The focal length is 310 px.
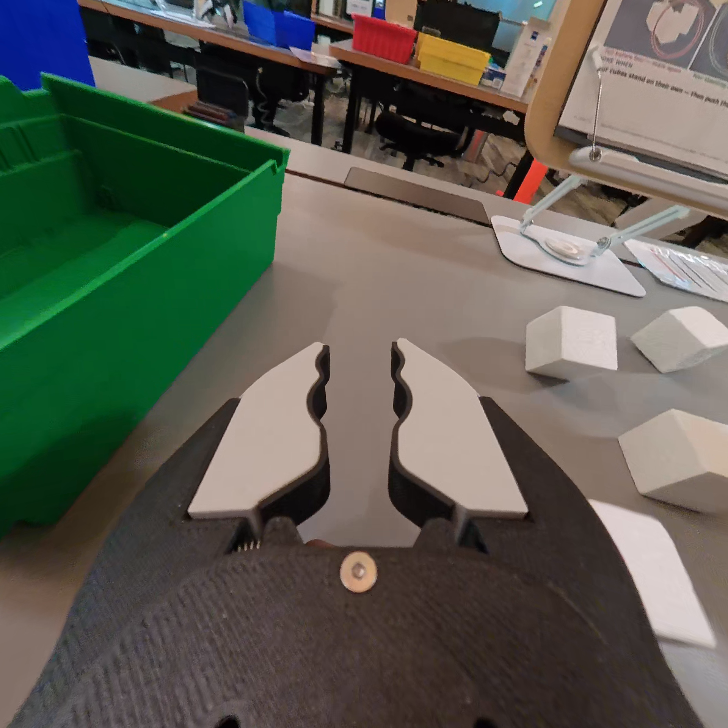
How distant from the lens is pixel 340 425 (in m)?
0.214

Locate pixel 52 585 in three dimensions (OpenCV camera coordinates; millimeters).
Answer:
(-136, 97, 134)

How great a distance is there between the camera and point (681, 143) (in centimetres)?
32.0

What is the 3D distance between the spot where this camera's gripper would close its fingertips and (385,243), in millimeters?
297

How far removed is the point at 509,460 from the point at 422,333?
231 millimetres

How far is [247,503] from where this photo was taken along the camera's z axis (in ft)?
0.210

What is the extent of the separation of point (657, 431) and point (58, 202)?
53.4 centimetres

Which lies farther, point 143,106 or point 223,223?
point 143,106

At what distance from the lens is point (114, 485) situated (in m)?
0.163

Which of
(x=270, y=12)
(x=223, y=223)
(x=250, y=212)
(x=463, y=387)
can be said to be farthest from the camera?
(x=270, y=12)

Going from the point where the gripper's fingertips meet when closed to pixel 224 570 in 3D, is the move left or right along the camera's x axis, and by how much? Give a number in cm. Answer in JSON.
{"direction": "left", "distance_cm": 2.1}

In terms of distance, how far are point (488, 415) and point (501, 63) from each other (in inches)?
139.30

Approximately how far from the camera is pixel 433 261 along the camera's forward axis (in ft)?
1.294

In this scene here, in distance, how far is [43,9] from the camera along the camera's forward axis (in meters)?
0.342

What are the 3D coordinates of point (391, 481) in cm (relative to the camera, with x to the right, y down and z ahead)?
(0.7, 3.0, 7.7)

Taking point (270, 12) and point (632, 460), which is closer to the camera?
point (632, 460)

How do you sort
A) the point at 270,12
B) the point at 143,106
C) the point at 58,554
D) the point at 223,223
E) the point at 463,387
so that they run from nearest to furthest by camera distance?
the point at 463,387 < the point at 58,554 < the point at 223,223 < the point at 143,106 < the point at 270,12

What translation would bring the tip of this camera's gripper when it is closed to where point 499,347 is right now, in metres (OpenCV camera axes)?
(0.138, -0.007, 0.163)

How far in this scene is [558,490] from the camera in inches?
2.63

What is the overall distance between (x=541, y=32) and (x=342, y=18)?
294.2 centimetres

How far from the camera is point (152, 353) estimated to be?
171 mm

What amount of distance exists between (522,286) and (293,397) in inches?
15.70

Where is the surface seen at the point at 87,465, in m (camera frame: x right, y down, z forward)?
(-0.139, 0.051, 0.154)

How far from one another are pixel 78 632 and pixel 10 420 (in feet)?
0.329

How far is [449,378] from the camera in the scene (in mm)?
101

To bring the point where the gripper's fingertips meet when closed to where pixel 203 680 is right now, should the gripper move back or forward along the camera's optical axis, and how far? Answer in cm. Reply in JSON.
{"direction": "back", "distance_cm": 10.5}

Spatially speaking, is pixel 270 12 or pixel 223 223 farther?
pixel 270 12
